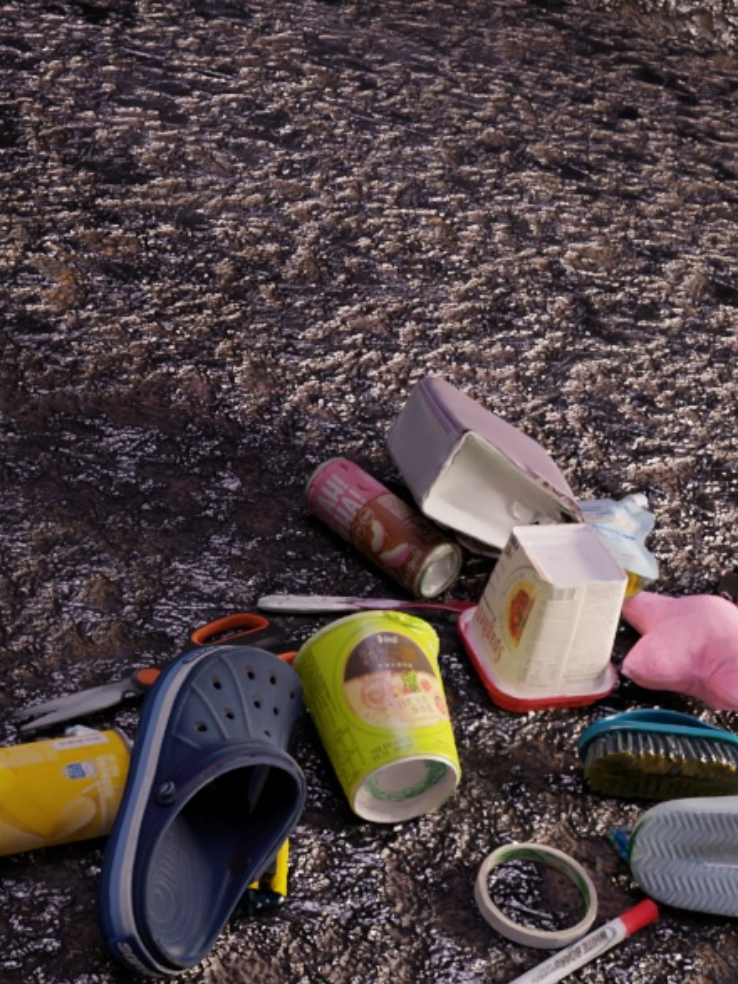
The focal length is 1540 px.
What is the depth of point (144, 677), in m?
1.130
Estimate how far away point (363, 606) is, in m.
1.260
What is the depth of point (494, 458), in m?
1.302
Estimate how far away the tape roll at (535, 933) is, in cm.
106.9
